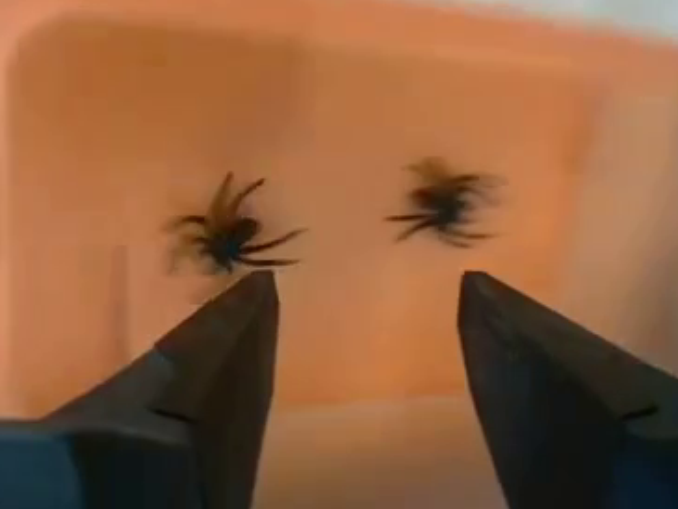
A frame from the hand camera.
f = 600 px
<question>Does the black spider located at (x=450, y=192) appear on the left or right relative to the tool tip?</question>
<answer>Right</answer>
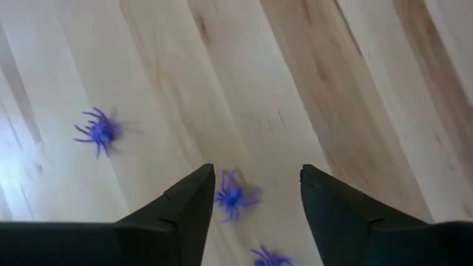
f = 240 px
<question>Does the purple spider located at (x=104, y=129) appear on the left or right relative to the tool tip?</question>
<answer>Left</answer>
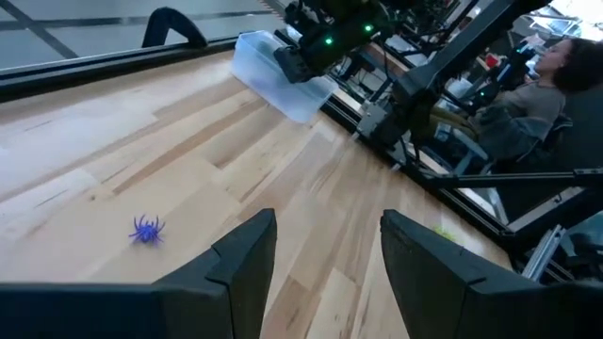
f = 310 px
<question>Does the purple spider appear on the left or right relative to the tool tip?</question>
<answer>Left</answer>
